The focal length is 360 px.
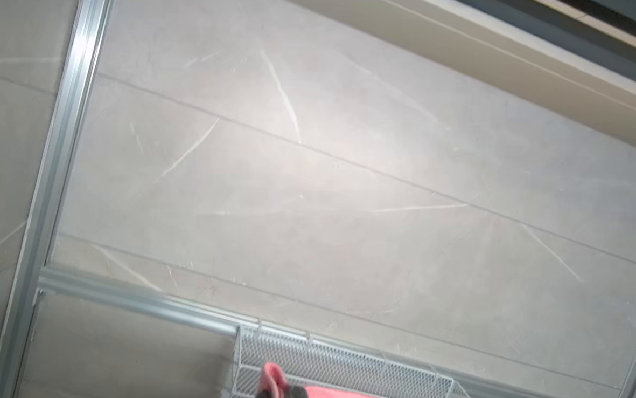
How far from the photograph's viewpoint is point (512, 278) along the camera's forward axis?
2.424 feet

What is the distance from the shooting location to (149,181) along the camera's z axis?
570 mm

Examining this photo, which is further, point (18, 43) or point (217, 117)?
point (217, 117)

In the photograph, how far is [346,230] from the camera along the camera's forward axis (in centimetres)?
65.1

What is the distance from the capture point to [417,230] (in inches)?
26.80

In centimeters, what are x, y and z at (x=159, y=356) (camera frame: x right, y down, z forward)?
(-28.2, 26.0, 60.6)

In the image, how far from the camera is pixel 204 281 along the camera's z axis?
608 mm

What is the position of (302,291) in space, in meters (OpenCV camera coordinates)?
(-0.031, 0.155, 0.649)

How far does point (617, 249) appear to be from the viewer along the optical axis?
0.780m

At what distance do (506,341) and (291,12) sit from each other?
707 mm

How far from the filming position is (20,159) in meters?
0.449

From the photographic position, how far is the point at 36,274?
1.723ft

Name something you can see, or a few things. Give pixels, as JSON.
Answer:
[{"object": "white wire mesh basket", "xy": [353, 374]}]

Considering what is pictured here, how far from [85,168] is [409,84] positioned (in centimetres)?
55.3

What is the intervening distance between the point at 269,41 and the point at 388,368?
571mm

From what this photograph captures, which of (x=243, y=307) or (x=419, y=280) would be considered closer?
(x=243, y=307)

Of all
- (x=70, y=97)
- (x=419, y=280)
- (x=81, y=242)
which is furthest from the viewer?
(x=419, y=280)

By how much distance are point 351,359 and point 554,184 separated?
0.488 m
